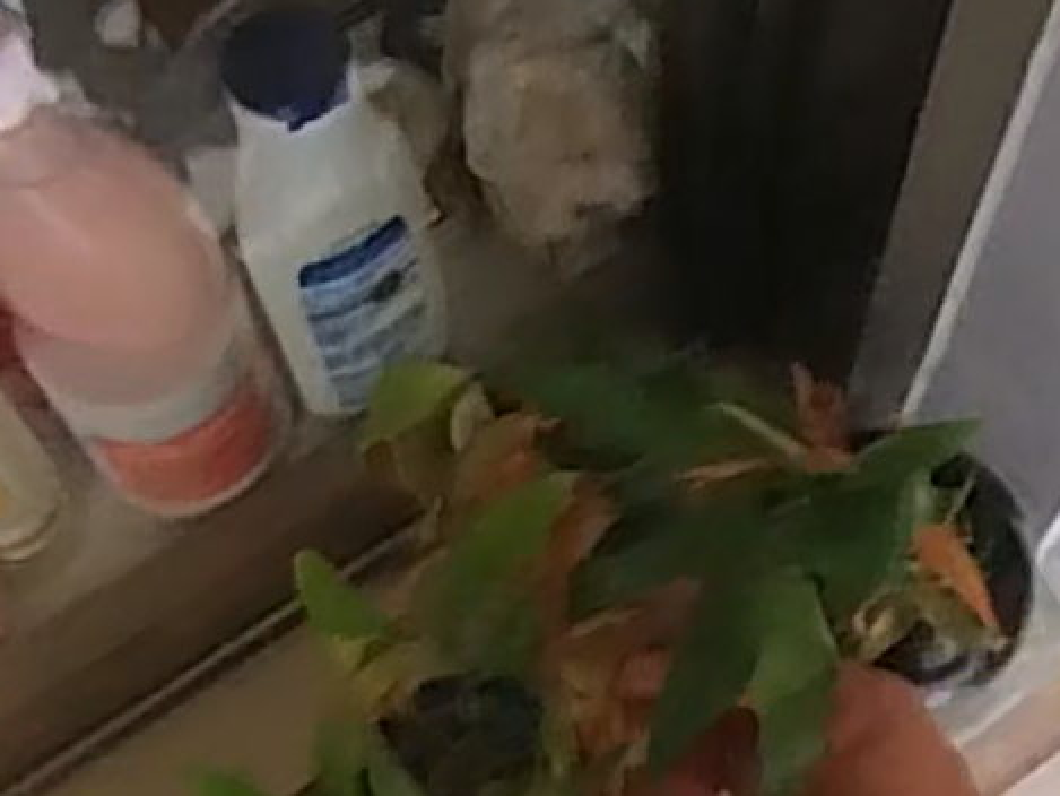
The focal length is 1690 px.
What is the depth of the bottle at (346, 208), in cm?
49.1
